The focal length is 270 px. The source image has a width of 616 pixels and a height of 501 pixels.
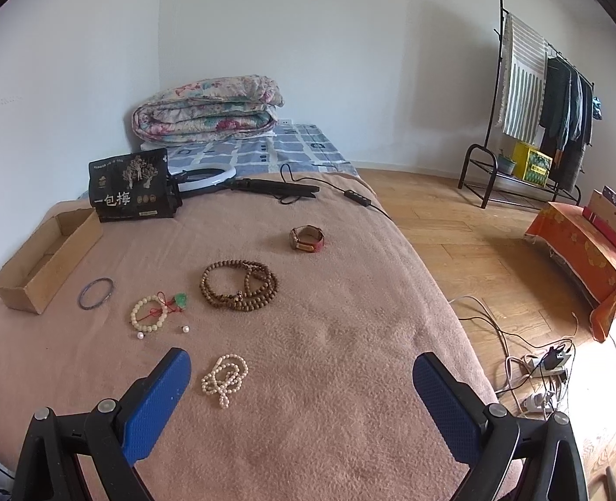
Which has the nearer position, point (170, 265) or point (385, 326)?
point (385, 326)

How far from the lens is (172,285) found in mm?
357

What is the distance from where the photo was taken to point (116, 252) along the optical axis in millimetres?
417

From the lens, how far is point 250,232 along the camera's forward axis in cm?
48.3

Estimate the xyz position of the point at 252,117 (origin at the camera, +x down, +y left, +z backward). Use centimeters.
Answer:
(-64.8, 26.1, -117.1)

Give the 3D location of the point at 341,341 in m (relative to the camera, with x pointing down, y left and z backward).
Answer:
(0.105, -0.040, -0.300)

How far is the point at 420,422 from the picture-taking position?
0.704 feet

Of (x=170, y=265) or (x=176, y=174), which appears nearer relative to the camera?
(x=170, y=265)

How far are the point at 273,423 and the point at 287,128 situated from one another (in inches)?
61.52

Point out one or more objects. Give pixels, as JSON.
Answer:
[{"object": "power strip", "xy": [546, 365]}, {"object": "black cable", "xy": [358, 197]}, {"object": "brown watch-like bracelet", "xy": [306, 238]}, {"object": "open cardboard box", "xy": [45, 258]}, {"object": "small pearl strand", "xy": [225, 379]}, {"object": "ring light", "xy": [203, 177]}]

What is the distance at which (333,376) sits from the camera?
26.0 cm

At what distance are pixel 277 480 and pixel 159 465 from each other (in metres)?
0.114

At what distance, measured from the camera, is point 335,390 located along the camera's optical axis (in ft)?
0.809

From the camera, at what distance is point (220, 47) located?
1257 mm

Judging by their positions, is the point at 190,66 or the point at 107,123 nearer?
the point at 107,123

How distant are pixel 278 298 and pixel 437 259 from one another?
882mm

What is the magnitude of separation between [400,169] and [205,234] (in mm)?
1787

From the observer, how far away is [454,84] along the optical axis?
4.924 feet
